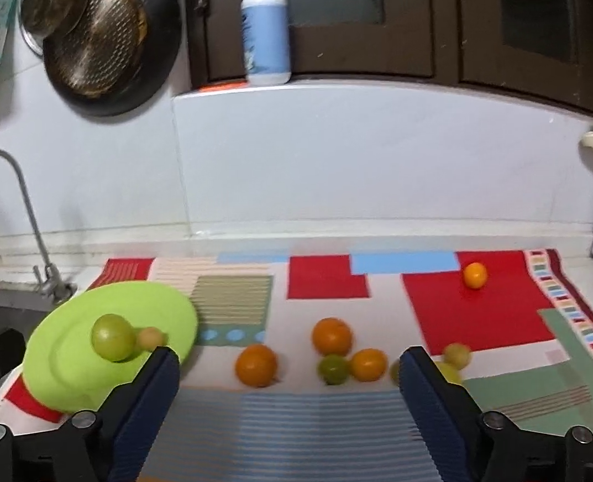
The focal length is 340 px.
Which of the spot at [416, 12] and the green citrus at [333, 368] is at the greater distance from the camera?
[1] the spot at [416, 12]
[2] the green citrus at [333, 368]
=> 1
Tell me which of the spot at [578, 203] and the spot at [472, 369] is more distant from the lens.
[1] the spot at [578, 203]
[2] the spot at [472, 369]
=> 1
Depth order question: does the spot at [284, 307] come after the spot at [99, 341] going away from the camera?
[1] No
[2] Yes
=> 2
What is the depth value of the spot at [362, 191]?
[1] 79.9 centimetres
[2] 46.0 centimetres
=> 2
